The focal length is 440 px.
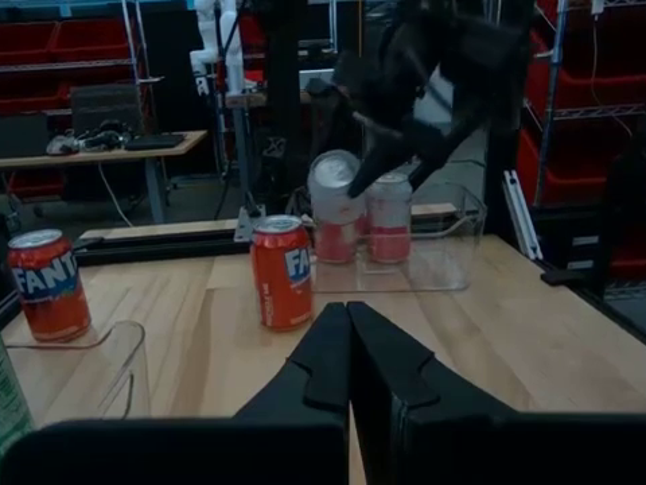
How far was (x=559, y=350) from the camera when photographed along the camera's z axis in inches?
17.69

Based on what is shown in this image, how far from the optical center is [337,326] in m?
0.089

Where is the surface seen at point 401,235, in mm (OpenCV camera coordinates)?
(104, -10, 588)

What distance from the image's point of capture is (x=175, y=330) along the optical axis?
1.678 feet

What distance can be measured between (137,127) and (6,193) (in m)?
1.334

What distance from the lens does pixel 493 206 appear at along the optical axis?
74.3 cm

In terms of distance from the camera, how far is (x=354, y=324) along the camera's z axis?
90mm

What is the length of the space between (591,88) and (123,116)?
108.68 inches

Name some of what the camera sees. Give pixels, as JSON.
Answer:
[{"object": "clear tray", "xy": [442, 249]}]

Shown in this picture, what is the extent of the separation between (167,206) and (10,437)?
3.068 meters

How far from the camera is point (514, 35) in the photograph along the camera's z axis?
1.402ft

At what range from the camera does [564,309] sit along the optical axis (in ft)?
1.714

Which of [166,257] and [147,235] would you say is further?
[147,235]

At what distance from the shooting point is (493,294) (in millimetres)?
564

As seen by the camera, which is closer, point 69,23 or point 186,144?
point 186,144

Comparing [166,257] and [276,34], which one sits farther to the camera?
[166,257]

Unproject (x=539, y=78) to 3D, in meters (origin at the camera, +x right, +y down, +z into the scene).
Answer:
(0.748, -0.568, 1.544)

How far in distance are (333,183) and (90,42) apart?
3.731 meters
